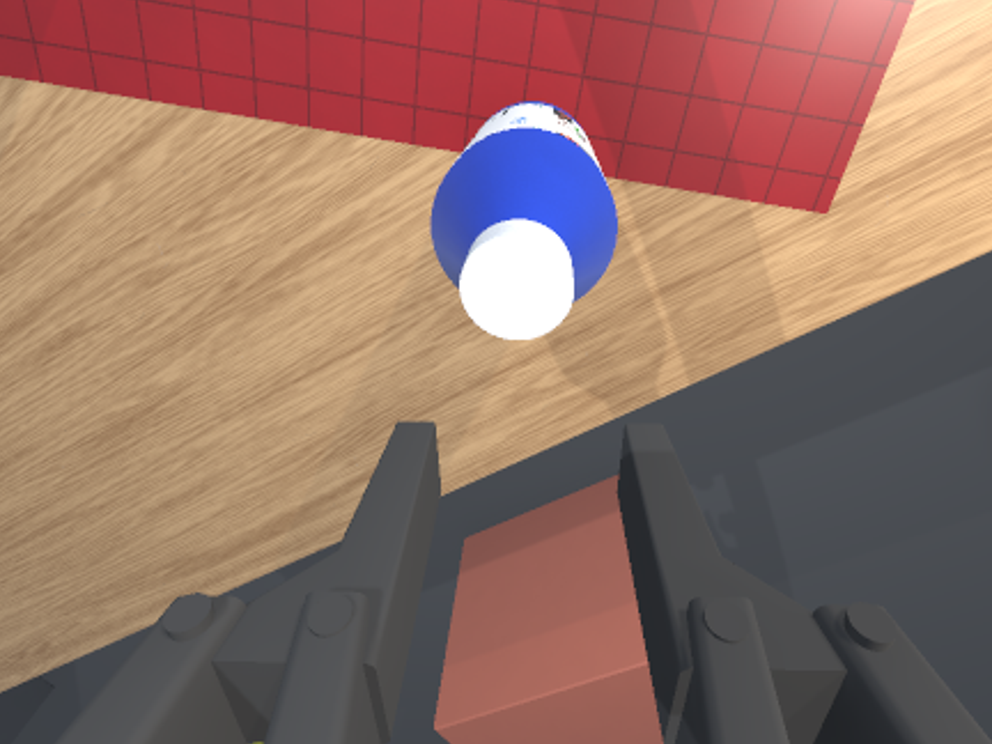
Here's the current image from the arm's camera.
What's the left/right, up/down, in/out move that gets the jaws onto the bottle at column 524, row 187, in millimeters?
Left: 2 millimetres, up: 25 millimetres, forward: 88 millimetres.
For pixel column 382, row 301, what's the left/right correction for the gripper, in millimeters?
Left: 88 millimetres.
Relative to the hand, does pixel column 49, row 249 fall on the left or right?
Left.
Looking at this frame, how far are the fingertips from pixel column 301, row 315, in millimeters?
275 millimetres.
Estimate how much forward motion is left before the fingertips draw level with pixel column 382, row 301. (Unit: millimeters)
221 millimetres.
In gripper-forward terms, how far away is pixel column 49, row 249 from the tips, in millimeters?
225 millimetres.
